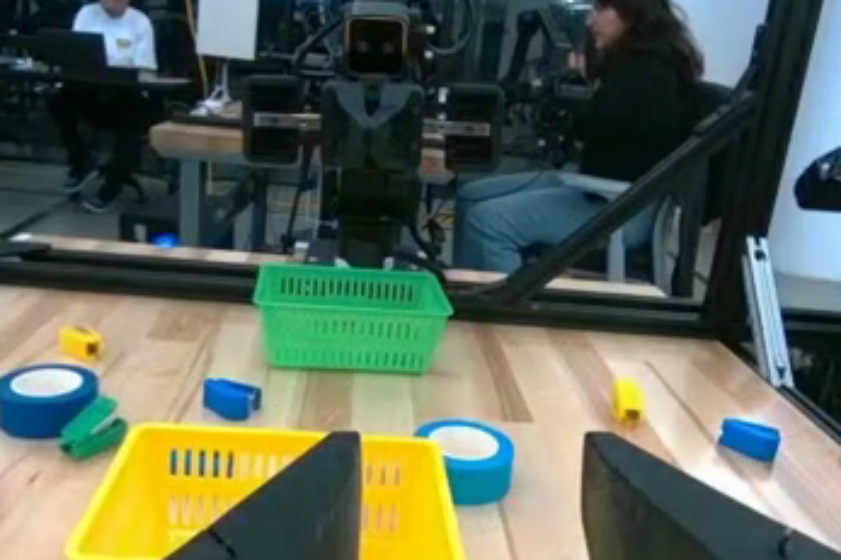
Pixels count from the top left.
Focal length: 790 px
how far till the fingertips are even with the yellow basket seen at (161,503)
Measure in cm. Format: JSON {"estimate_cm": 23.8}
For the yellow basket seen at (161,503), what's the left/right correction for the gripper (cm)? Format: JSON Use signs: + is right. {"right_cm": -13.2}
